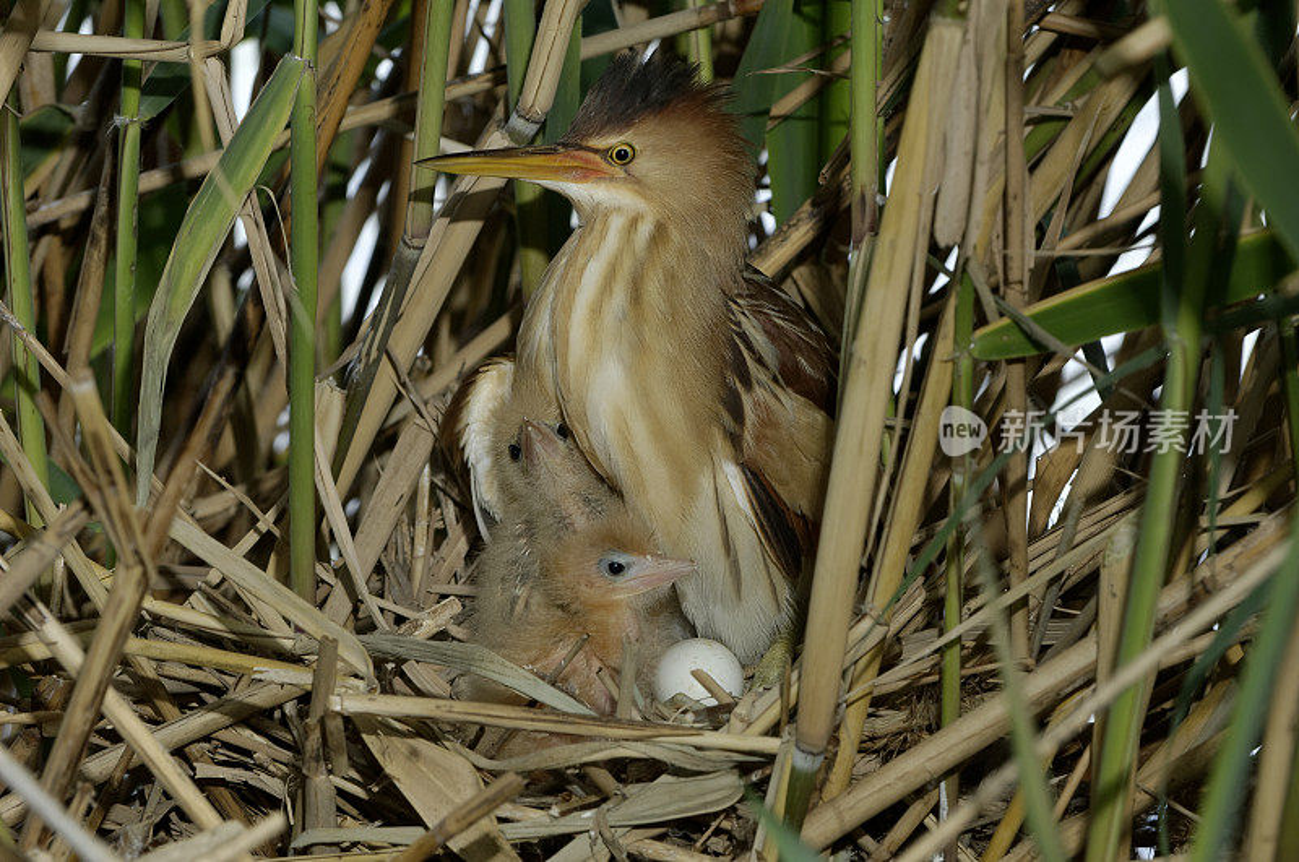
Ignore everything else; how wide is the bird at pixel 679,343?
Around 10.3 centimetres
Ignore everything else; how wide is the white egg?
Around 3.0 centimetres
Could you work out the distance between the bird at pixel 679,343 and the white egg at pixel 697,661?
Around 10.8 centimetres
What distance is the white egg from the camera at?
Around 65.2 centimetres
